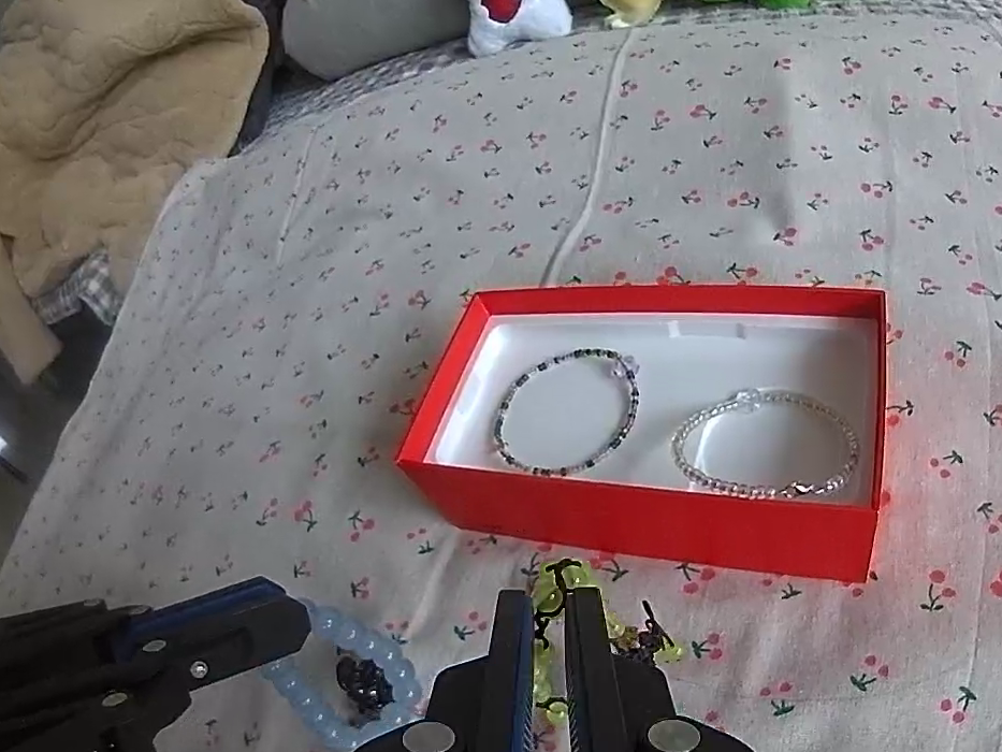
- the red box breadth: 10.8cm
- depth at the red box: 22.2cm
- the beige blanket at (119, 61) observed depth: 67.8cm
